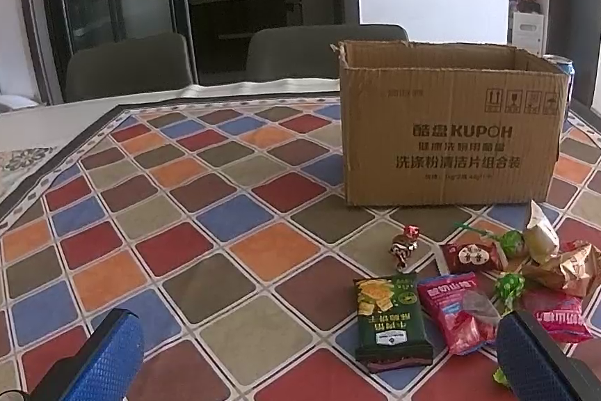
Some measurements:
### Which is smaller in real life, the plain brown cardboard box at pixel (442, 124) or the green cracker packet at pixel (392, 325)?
The green cracker packet.

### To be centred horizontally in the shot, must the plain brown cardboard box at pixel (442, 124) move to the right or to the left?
Left.

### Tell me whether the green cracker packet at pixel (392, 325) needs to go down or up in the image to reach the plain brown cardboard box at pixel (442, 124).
Up.

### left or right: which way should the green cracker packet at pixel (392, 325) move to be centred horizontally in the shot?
Left.

